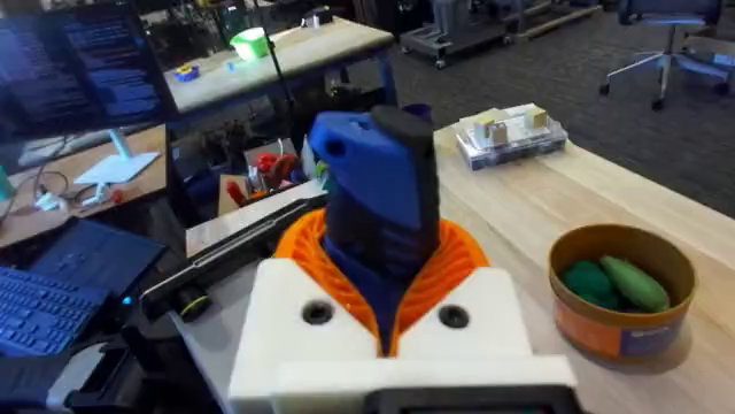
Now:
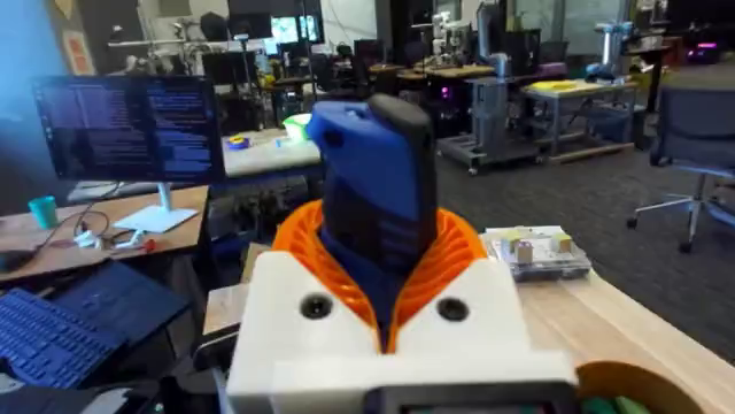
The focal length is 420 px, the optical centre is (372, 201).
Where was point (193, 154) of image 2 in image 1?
[135, 92]
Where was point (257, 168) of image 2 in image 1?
[212, 97]
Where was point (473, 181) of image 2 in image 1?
[442, 72]
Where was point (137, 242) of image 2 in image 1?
[102, 195]
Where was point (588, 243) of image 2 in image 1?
[562, 115]
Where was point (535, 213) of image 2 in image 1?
[508, 95]
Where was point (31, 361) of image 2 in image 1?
[19, 331]
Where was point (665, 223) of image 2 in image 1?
[636, 84]
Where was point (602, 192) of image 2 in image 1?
[572, 62]
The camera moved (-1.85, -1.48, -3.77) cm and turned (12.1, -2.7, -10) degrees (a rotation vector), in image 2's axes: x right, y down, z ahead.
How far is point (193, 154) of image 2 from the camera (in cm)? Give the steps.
Match in image 1: (135, 92)
Lens distortion: small
Corrected for the turn = (135, 92) rotated by (-12.1, 2.7, 10) degrees = (183, 149)
Disparity in x = 183 - 193 = -10 px
Pixels from centre = 183 - 372 = -189 px
Depth = (focal length * move right - pixels from centre * move ahead) / disparity = (420 * (-1.85) - (-189) * (-3.77)) / (-10) = (-777 - 712.53) / (-10) = -1489.53 / (-10) = 149.0 cm
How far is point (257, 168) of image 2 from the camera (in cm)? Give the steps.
Match in image 1: (212, 97)
Lens distortion: small
Corrected for the turn = (212, 97) rotated by (-12.1, 2.7, 10) degrees = (251, 165)
Disparity in x = 251 - 257 = -6 px, too small to triangulate
Estimated depth ~ 240.6 cm
